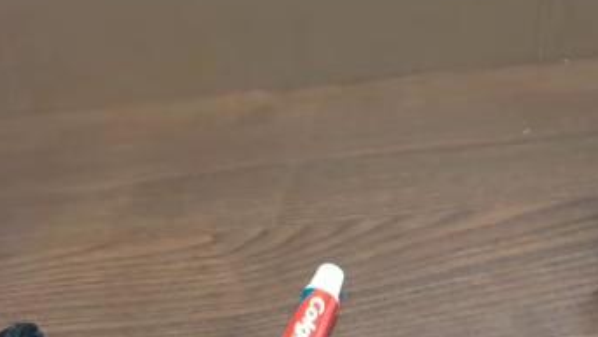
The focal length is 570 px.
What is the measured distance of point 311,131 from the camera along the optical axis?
523 mm

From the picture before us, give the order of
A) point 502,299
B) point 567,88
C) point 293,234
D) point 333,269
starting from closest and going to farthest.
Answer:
point 502,299 → point 333,269 → point 293,234 → point 567,88

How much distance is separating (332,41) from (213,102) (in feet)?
0.46

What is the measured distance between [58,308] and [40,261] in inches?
2.24

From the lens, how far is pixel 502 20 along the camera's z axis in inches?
22.44

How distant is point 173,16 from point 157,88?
0.08 m

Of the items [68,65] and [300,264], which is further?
[68,65]

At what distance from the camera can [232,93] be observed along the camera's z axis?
2.022 feet

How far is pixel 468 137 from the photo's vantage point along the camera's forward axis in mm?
478

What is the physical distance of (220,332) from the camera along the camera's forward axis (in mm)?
327

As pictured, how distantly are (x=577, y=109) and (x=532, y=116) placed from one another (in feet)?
0.14

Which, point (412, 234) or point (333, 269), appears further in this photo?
point (412, 234)

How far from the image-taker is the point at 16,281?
1.281 feet

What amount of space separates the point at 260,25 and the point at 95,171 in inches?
8.46

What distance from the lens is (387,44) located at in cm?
58.5

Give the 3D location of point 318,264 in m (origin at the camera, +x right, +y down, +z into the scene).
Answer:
(0.013, 0.061, 0.366)

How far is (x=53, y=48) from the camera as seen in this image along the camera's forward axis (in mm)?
591

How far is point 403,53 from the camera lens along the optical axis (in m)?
0.59

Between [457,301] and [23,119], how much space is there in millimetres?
511

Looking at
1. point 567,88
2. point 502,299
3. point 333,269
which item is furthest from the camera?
point 567,88

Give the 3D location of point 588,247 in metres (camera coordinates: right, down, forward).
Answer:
(0.181, 0.049, 0.345)

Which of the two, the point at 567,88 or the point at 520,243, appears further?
the point at 567,88

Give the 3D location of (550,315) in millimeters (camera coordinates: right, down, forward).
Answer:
(138, 81, 305)
